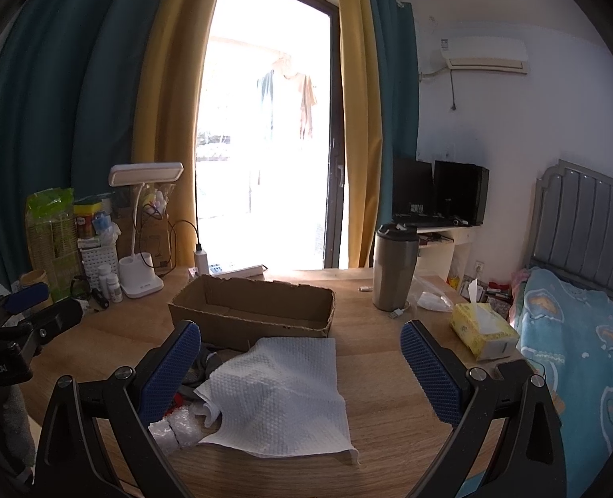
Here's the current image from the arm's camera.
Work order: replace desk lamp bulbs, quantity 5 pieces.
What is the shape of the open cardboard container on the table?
Rectangular and shallow.
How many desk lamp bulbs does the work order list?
The work order lists 5 pieces.
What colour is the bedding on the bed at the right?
The bedding is light blue.
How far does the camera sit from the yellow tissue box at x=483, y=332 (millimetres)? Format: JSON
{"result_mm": 293}
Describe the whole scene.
A wooden table in a bedroom holds an open cardboard box, a white textured sheet, a metal tumbler, a tissue box and a lamp. Behind it is a bright window or glass door with yellow and teal curtains, and a bed stands to the right. Black gripper fingers with blue pads reach in from the bottom of the view.
